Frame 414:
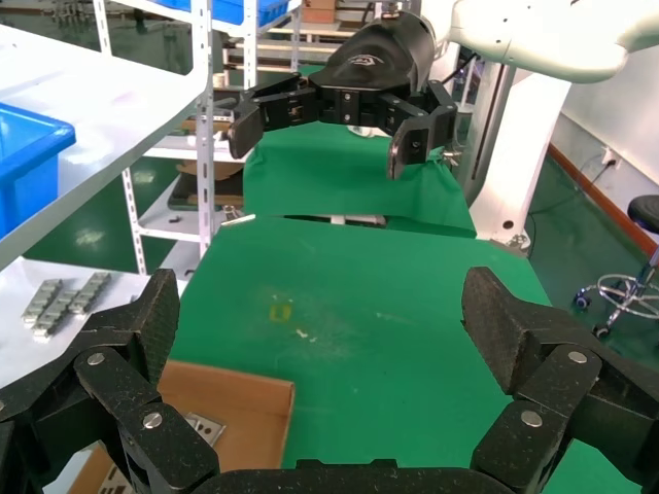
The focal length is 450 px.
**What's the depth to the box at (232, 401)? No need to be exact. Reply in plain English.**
Estimated at 0.5 meters.

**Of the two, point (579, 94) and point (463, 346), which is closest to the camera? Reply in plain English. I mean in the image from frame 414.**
It looks like point (463, 346) is nearer.

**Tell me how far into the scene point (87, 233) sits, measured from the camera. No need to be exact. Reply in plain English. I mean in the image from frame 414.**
2.1 meters, roughly.

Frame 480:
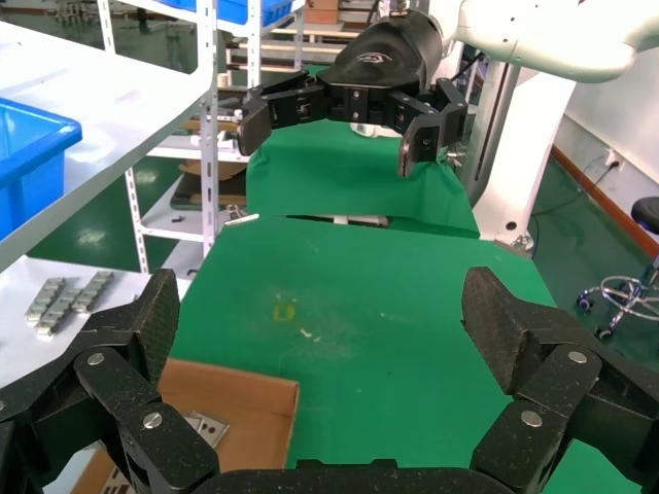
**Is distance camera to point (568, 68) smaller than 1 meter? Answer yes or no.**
yes

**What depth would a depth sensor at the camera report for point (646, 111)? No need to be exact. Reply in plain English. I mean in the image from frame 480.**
2.7 meters from the camera.

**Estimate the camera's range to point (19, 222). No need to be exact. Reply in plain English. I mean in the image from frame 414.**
It's 0.3 meters away.

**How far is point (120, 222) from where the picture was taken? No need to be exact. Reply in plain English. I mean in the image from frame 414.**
It's 2.3 meters away.

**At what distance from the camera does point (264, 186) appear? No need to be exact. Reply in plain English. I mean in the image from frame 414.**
Depth: 1.4 meters.

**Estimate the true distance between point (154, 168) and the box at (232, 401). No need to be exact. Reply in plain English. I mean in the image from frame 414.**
My estimate is 2.7 meters.

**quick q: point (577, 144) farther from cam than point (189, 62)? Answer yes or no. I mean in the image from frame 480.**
no

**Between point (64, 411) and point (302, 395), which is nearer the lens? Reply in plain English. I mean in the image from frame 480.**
Looks like point (64, 411).

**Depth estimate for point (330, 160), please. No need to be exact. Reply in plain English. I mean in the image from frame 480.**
Point (330, 160) sits about 1.4 meters away.

